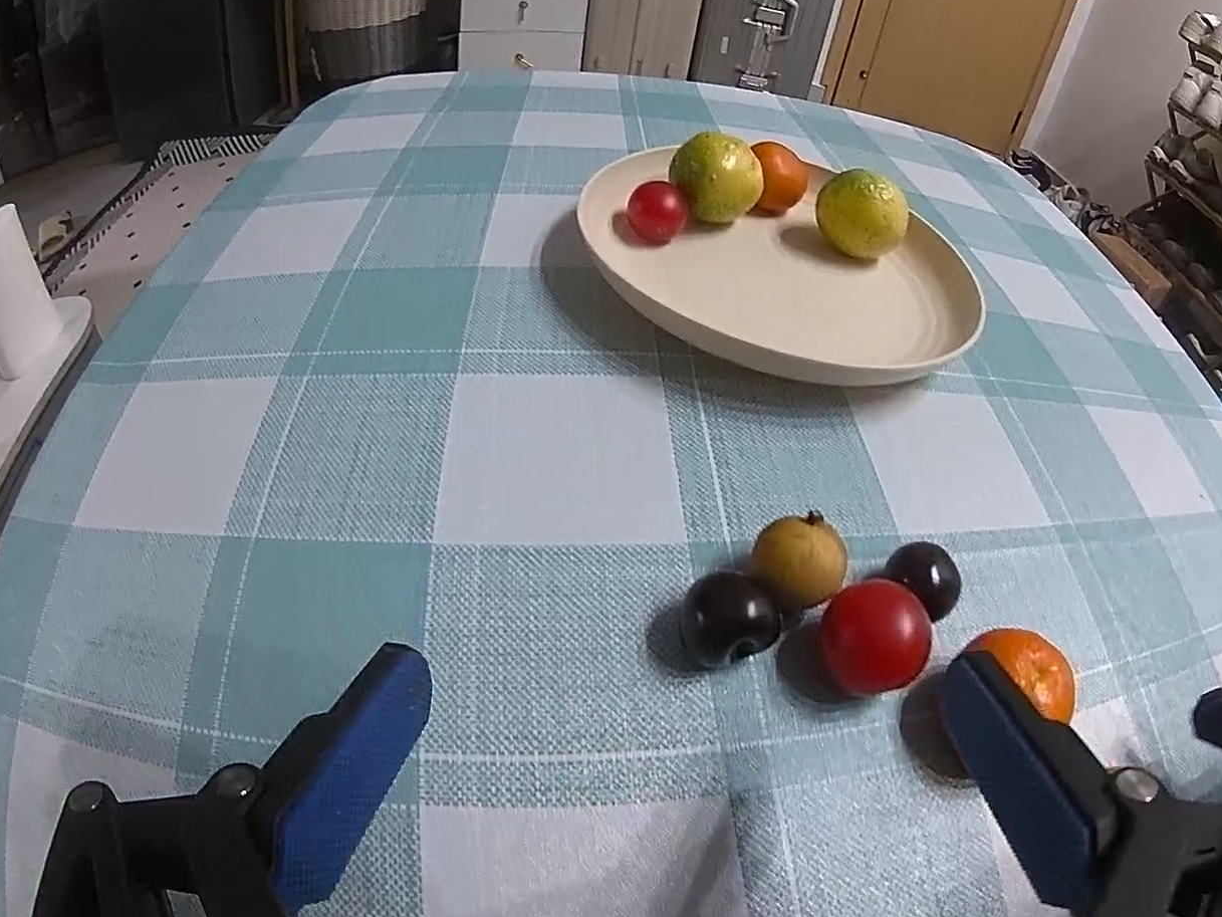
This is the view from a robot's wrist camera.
**Question:** Depth to the table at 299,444, please. Measure in inches. Reply in plain English.
**Answer:** Along the camera's viewing axis, the table is 7.2 inches out.

**Question:** Could you tell me the width of the brown fruit at 798,560, in inches? Reply in plain English.
**Answer:** Edge to edge, the brown fruit at 798,560 spans 1.0 inches.

**Question:** ok so the small orange and the red tomato, which one is further away from the camera in this shot
Reply in plain English.
**Answer:** Of the small orange and the red tomato, the one farther from the camera is the small orange.

**Question:** distance from the table to the small red fruit at 657,212, in inches? Reply in plain English.
**Answer:** The distance separating the table and the small red fruit at 657,212 is roughly 7.3 inches.

